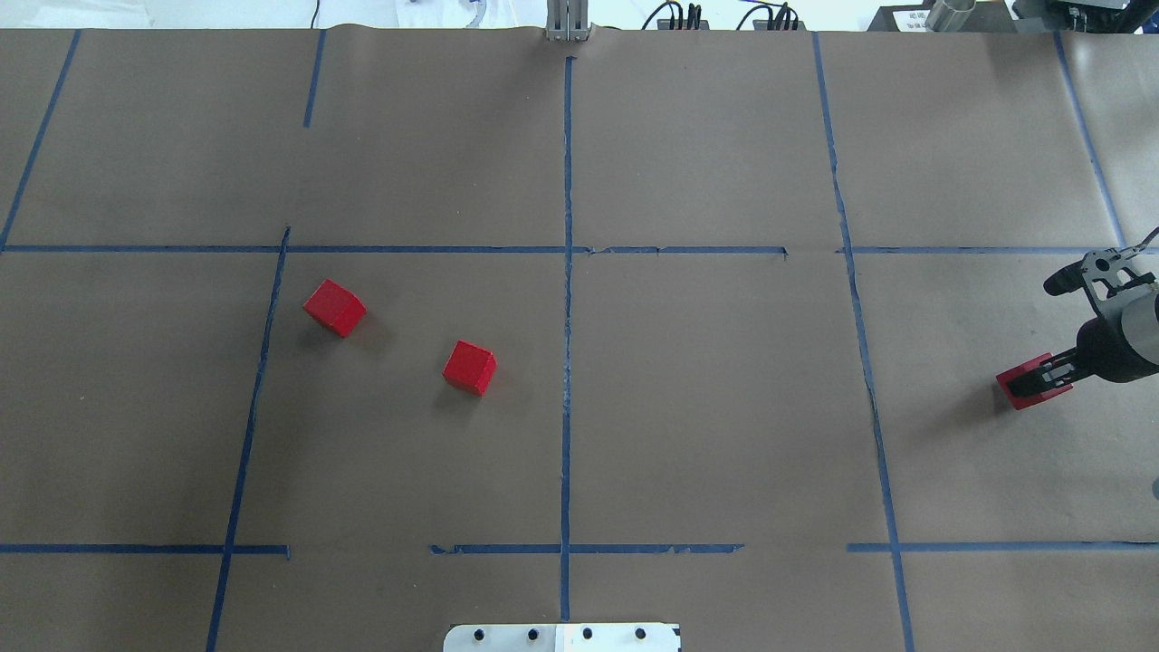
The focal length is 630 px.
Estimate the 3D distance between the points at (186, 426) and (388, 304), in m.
0.292
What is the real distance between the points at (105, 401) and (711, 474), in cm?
78.2
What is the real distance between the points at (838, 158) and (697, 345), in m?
0.376
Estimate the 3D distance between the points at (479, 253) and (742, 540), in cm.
51.2
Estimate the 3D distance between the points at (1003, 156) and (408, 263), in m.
0.908
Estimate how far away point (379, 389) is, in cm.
82.5
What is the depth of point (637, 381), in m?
0.831
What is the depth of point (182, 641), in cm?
71.3
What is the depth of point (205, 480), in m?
0.782
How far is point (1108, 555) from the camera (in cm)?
76.2
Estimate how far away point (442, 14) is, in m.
1.191
